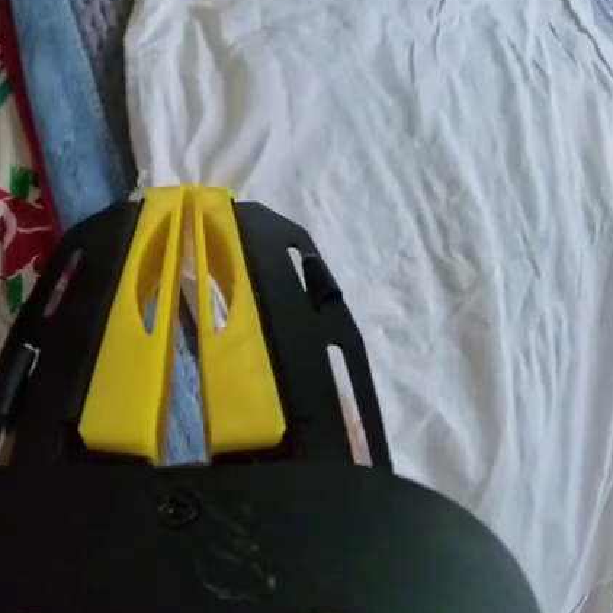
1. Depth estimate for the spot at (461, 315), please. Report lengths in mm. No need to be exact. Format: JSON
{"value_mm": 251}
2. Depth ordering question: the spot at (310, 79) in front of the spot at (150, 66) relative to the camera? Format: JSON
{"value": false}
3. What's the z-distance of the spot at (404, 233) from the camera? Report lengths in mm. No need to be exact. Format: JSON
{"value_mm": 244}
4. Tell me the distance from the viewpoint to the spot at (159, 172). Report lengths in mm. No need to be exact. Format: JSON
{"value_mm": 182}
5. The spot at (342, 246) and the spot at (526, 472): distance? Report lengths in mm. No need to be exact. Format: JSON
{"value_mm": 211}
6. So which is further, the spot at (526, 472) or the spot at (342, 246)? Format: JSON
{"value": "spot at (526, 472)"}
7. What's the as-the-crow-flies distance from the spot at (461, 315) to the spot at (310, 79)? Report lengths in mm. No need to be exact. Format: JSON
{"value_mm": 175}
